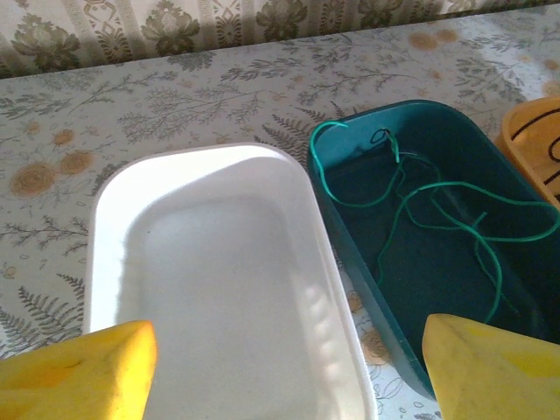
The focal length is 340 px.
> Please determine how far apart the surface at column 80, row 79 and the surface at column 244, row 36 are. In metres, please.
0.208 m.
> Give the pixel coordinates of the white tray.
column 101, row 219
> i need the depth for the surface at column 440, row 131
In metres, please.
0.325 m.
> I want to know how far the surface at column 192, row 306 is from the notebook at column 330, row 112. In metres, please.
I can't answer that: there isn't a notebook in the photo.
